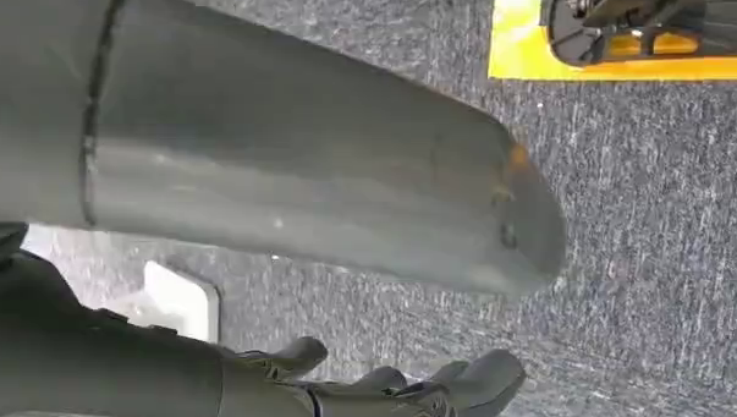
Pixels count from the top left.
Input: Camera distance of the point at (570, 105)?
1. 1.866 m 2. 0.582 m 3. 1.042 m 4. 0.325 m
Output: 2.
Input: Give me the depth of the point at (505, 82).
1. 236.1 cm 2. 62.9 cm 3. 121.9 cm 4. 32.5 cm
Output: 2.
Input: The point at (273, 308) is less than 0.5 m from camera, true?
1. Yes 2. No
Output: 2.
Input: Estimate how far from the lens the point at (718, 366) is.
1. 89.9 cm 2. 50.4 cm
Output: 2.
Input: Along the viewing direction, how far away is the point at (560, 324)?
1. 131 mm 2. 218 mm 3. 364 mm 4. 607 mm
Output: 4.
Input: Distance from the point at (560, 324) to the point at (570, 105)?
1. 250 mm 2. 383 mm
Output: 1.
